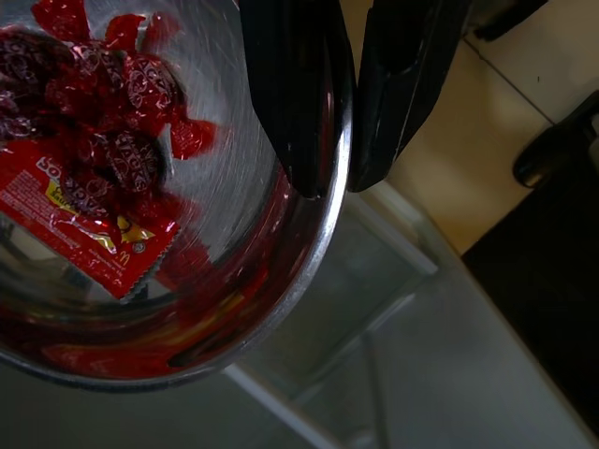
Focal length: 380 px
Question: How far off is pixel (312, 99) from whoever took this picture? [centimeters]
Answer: Approx. 7.3 cm.

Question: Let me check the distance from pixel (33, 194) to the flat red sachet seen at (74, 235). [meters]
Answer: Approx. 0.022 m.

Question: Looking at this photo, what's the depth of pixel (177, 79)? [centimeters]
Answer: Approx. 14.2 cm.

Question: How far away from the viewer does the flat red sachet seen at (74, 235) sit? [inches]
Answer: Approx. 6.1 in.

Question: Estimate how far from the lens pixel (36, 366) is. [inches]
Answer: Approx. 5.5 in.

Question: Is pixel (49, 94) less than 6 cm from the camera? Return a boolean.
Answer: False

